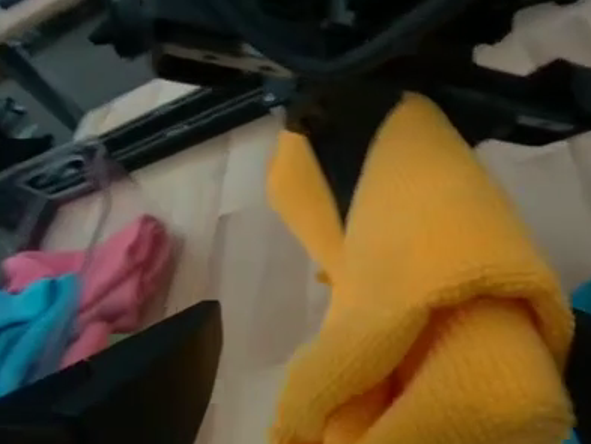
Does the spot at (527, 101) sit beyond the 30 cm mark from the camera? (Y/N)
N.
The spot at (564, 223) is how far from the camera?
26.3 cm.
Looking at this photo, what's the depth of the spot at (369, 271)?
10.3 cm.
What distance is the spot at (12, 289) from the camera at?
40.7 cm.
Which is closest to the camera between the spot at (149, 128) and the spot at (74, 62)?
The spot at (149, 128).
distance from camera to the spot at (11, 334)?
31.2 cm.
